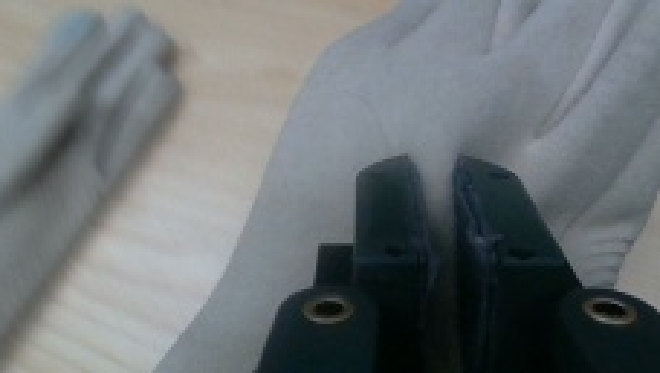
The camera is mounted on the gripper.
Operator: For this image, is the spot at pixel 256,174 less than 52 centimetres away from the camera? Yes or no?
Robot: Yes
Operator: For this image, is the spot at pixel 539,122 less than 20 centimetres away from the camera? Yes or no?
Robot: Yes
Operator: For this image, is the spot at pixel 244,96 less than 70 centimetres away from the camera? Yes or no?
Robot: Yes
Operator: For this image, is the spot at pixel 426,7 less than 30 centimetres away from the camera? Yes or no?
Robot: Yes
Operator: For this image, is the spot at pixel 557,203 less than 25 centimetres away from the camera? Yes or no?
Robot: Yes
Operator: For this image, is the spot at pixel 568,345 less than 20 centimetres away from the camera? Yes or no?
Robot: Yes
